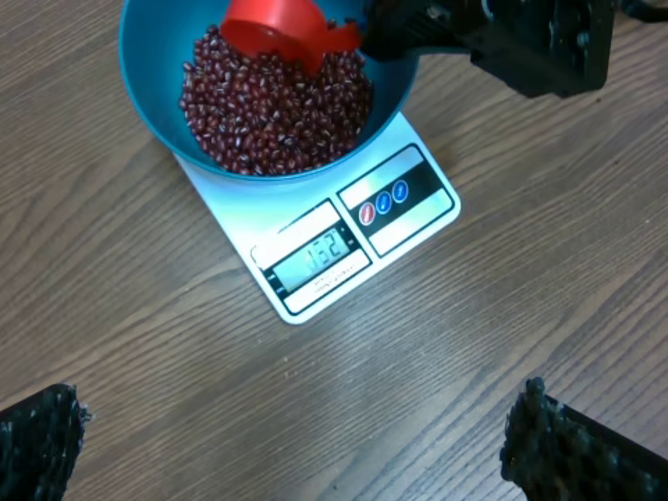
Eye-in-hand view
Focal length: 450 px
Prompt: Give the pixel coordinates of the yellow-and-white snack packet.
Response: Yellow-and-white snack packet not found

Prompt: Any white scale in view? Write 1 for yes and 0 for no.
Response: 1

